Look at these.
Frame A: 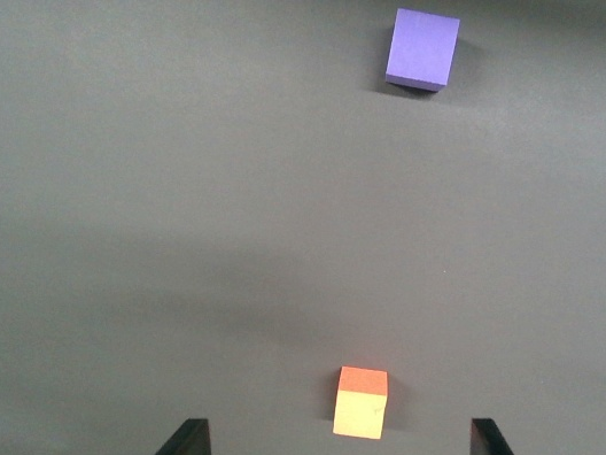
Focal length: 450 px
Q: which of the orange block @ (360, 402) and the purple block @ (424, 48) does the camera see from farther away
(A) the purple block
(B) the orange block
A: (B) the orange block
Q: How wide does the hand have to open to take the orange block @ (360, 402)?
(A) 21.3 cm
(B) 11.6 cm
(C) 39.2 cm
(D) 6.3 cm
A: (D) 6.3 cm
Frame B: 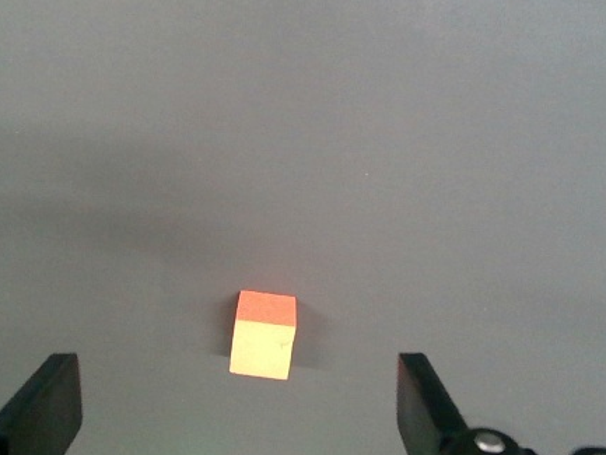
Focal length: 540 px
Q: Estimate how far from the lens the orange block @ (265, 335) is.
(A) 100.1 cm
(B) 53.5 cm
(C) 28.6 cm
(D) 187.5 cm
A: (B) 53.5 cm
